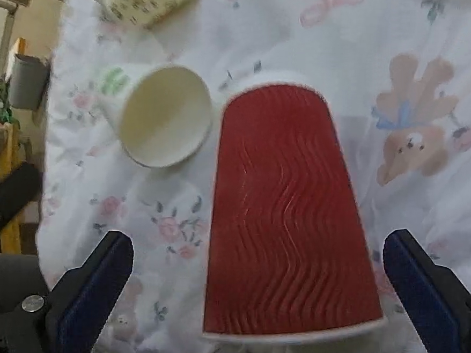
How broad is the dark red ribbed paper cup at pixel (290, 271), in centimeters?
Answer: Approximately 6.7 cm.
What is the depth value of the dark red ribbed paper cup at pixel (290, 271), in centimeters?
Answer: Approximately 11.7 cm.
